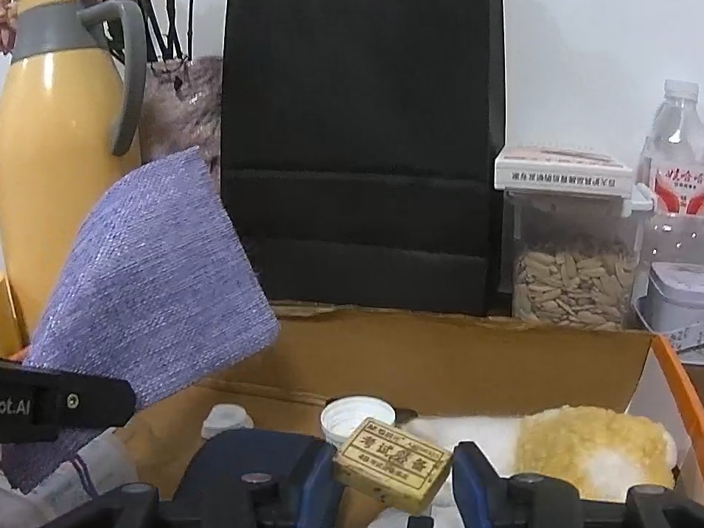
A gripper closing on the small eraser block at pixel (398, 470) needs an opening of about 2.0 cm.
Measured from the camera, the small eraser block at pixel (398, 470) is 14.5 cm away.
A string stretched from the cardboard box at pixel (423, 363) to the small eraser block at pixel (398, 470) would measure 17.1 cm.
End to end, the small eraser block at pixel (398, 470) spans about 2.9 cm.
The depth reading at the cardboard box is 31.5 cm.
